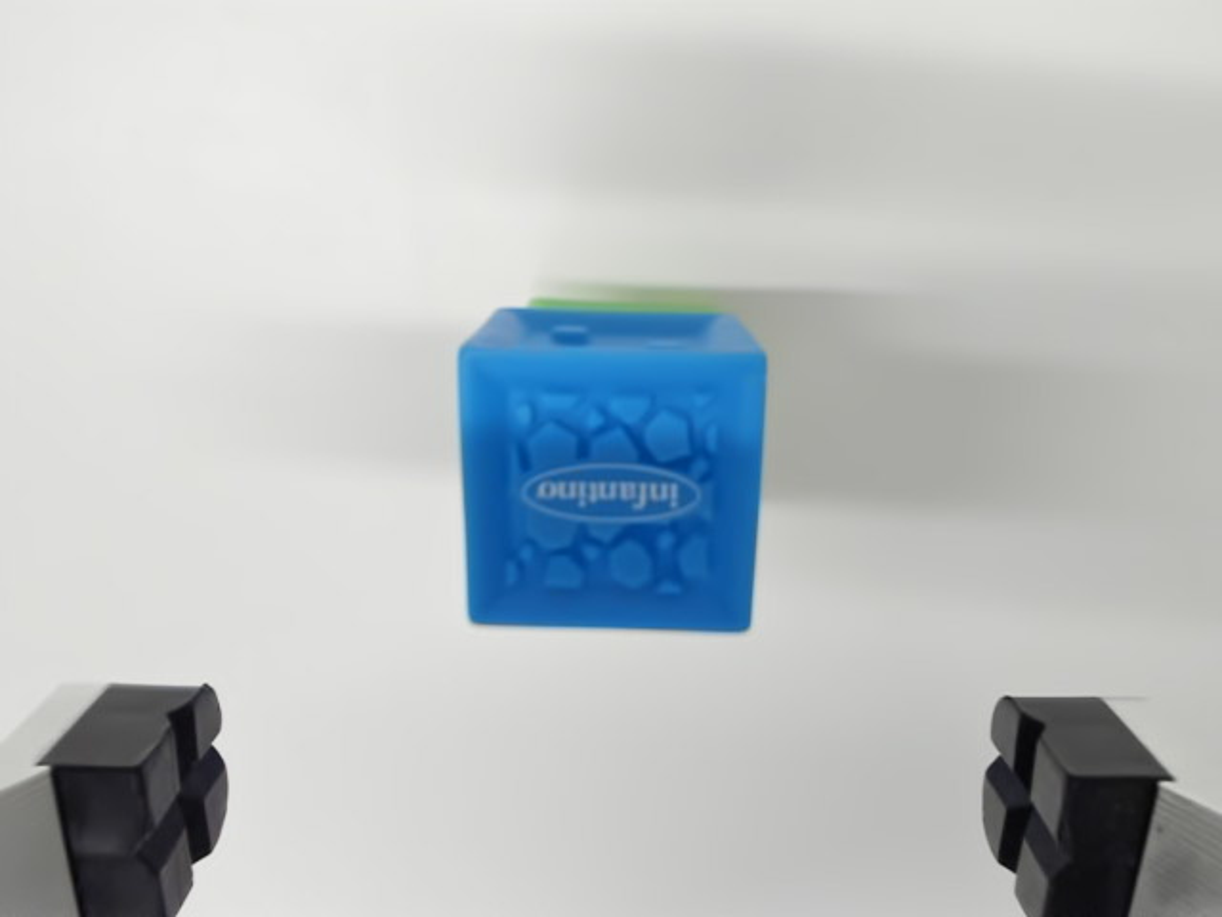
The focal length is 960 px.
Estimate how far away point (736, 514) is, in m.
0.17
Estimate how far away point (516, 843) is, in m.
0.32
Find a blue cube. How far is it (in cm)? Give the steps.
Position in the image: (613, 425)
Opposite edges: (463, 465), (761, 473)
Apparent size = √((761 - 463)² + (473 - 465)²) = 298 px
Real size ≈ 5.3 cm
Distance from the camera = focal length · real size / apparent size = 960 · 5.3 / 298 = 17.1 cm
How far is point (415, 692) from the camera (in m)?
0.30
